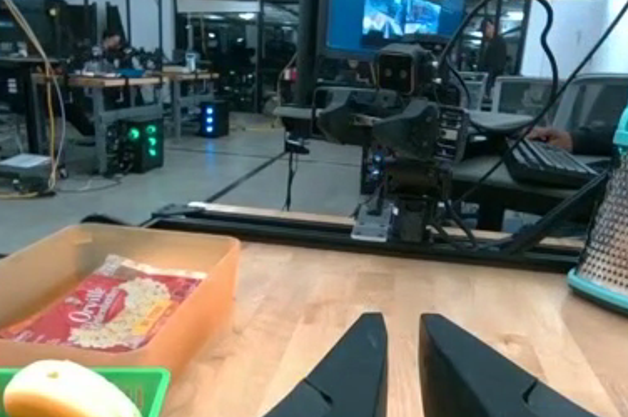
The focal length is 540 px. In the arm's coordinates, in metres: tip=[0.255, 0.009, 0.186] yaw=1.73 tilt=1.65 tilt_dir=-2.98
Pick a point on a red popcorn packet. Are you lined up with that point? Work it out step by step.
Red popcorn packet: at (114, 304)
Spot straight below the gripper: below the picture
Gap right in the picture: about -0.204 m
Gap up in the picture: about 0.332 m
Picture right, in the arm's axes = (cos(yaw), sin(yaw)) = (cos(1.73), sin(1.73)) = (-0.159, 0.987)
Picture up, in the arm's axes = (-sin(yaw), cos(yaw)) = (-0.987, -0.159)
Move = gap right * picture right + gap up * picture up = -0.204 * (-0.159, 0.987) + 0.332 * (-0.987, -0.159) = (-0.295, -0.254) m
New position = tip + move = (0.255, 0.009) + (-0.295, -0.254) = (-0.040, -0.245) m
Length of the move = sqrt((-0.295)^2 + (-0.254)^2) = 0.389 m
Lined up (within 0.02 m)? 0.389 >= 0.02, so no
